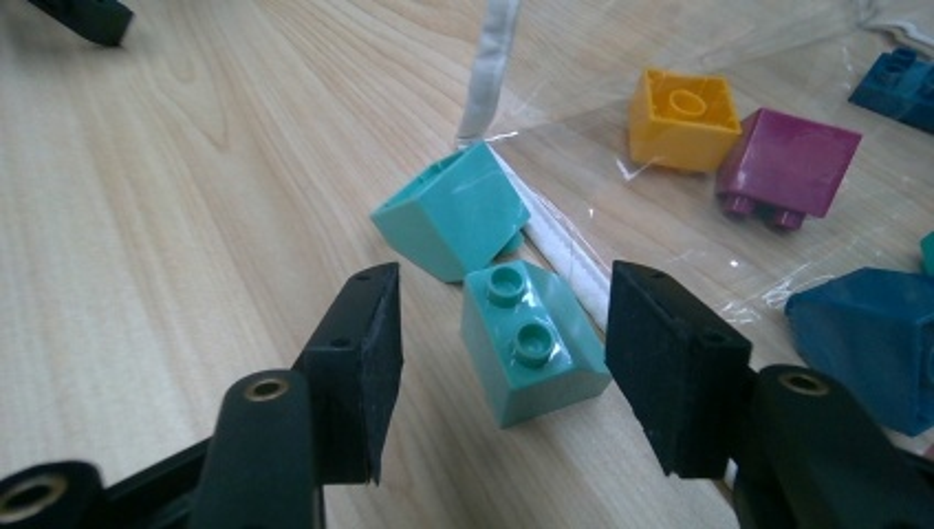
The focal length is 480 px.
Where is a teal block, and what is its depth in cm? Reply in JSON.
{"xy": [534, 342], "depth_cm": 10.8}
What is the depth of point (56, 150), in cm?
17.7
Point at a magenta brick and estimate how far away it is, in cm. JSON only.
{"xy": [783, 170], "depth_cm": 15.8}
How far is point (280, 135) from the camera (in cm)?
18.7
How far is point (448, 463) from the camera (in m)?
0.120
